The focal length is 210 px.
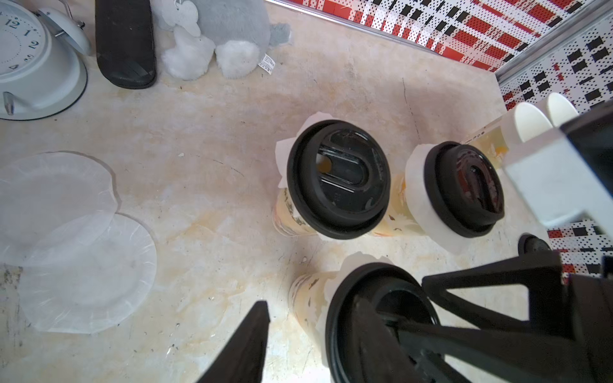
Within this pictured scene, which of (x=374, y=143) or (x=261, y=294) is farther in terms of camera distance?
(x=261, y=294)

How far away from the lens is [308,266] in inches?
12.40

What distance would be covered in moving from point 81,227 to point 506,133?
0.537 meters

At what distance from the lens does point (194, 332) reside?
0.252m

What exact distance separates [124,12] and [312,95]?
284 mm

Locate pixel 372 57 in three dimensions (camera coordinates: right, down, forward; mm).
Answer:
(139, -274, 482)

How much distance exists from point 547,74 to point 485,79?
0.155 m

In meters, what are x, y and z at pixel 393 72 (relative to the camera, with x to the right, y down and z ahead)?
(0.190, -0.249, 0.492)

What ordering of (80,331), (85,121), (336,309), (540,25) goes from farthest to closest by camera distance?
(540,25) → (85,121) → (80,331) → (336,309)

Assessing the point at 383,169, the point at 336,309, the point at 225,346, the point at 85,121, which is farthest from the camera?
the point at 85,121

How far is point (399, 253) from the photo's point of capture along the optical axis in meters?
0.370

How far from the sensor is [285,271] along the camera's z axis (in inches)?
11.93

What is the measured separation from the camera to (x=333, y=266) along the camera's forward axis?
0.327m

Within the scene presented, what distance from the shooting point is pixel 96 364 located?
0.721 feet

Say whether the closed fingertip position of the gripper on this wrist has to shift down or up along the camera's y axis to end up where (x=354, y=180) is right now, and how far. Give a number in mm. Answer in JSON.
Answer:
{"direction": "up", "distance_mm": 56}

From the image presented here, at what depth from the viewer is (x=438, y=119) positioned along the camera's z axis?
0.501 m

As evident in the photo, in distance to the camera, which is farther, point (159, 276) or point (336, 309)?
point (159, 276)

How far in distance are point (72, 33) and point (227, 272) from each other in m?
0.324

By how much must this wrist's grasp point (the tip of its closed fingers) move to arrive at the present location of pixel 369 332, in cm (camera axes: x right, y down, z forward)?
(2.0, -0.6, -2.4)

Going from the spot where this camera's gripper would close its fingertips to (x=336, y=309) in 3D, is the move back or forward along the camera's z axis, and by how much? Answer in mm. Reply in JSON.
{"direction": "forward", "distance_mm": 44}

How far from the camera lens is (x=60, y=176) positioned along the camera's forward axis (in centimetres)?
24.9

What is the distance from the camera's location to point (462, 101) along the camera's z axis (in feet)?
1.804

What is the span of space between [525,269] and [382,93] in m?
0.411

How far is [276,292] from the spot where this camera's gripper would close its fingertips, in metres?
0.218

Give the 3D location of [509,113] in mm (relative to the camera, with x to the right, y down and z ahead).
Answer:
(275, -98, 297)

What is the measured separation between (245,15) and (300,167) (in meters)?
0.257

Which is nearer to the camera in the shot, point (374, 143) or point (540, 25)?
point (374, 143)
